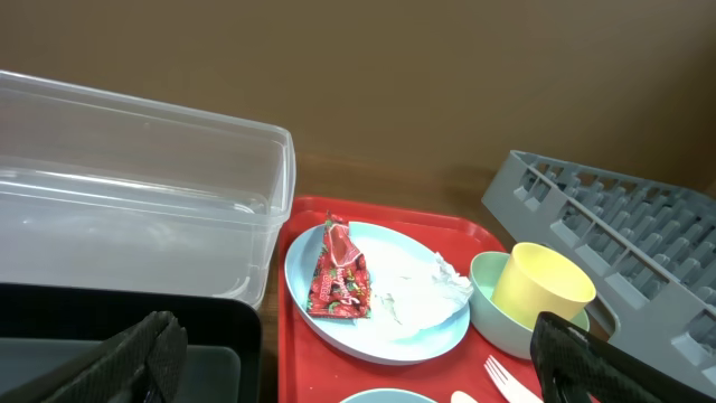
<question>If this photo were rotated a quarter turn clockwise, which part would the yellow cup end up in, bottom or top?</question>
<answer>Bottom</answer>
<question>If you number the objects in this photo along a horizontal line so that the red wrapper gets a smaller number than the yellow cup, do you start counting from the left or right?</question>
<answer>Left</answer>
